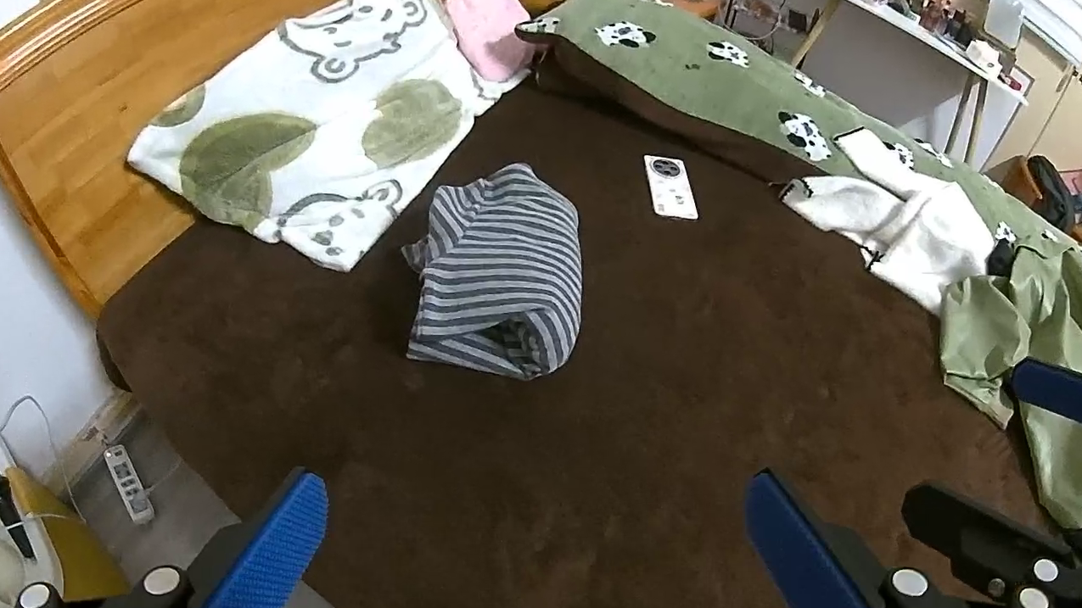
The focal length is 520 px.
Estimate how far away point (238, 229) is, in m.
0.726
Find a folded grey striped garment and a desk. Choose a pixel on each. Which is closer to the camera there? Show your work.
Folded grey striped garment: at (501, 274), depth ≈ 58.7 cm
Desk: at (925, 29), depth ≈ 127.9 cm
Compare the depths: 58.7 < 127.9
Answer: folded grey striped garment
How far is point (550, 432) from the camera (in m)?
0.583
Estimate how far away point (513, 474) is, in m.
0.548
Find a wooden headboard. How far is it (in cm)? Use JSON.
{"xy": [230, 12], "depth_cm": 59.8}
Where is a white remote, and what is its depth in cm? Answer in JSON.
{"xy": [669, 187], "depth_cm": 86.8}
